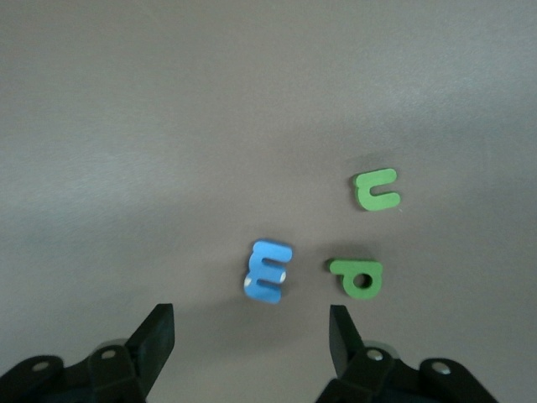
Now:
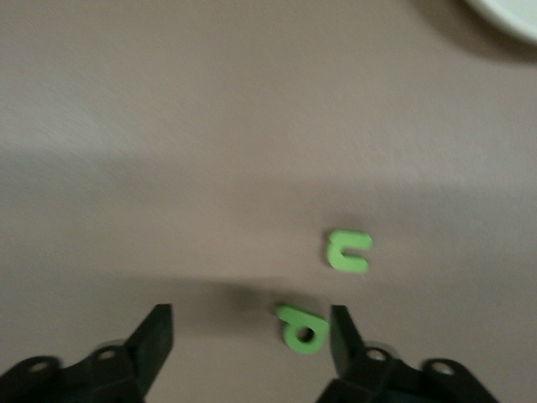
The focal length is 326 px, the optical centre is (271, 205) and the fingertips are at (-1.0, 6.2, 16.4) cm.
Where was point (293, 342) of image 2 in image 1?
[353, 291]
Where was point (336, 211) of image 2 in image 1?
[352, 155]
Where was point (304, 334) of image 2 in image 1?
[362, 281]
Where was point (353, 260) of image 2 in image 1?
[384, 196]
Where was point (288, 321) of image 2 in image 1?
[342, 273]
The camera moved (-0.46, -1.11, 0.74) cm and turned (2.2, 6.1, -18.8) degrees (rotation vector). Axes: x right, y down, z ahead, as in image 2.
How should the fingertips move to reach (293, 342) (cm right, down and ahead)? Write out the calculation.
Match in image 1: (353, 291)
Lens distortion: small
Without the rotation = (353, 291) rotated by (-2.2, -6.1, 18.8) degrees = (285, 319)
Shift in y = 319 - 342 = -23 px
Pixels from centre = 319 - 205 = 114 px
Depth = (focal length * move down - pixels from centre * move ahead) / shift = (326 * (-1.11) - 114 * 0.74) / (-23) = (-361.86 - 84.36) / (-23) = -446.22 / (-23) = 19.4 cm
Right of the camera = (x - centre x) * depth / focal length = (293 - 271) * 19.4 / 326 = 1.3 cm
Down from the camera = (y - centre y) * depth / focal length = (342 - 205) * 19.4 / 326 = 8.2 cm
Offset = (right, down, depth) - fingertips = (1.3, 8.2, 19.4) - (-1.0, 6.2, 16.4) = (2.3, 2.0, 3.0) cm
Between the fingers? no
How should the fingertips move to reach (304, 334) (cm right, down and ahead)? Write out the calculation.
Match in image 1: (362, 281)
Lens distortion: small
Without the rotation = (362, 281) rotated by (-2.2, -6.1, 18.8) degrees = (296, 312)
Shift in y = 312 - 334 = -22 px
Pixels from centre = 312 - 205 = 107 px
Depth = (focal length * move down - pixels from centre * move ahead) / shift = (326 * (-1.11) - 107 * 0.74) / (-22) = (-361.86 - 79.18) / (-22) = -441.04 / (-22) = 20.0 cm
Right of the camera = (x - centre x) * depth / focal length = (304 - 271) * 20.0 / 326 = 2.0 cm
Down from the camera = (y - centre y) * depth / focal length = (334 - 205) * 20.0 / 326 = 7.9 cm
Offset = (right, down, depth) - fingertips = (2.0, 7.9, 20.0) - (-1.0, 6.2, 16.4) = (3.0, 1.7, 3.6) cm
Between the fingers? no
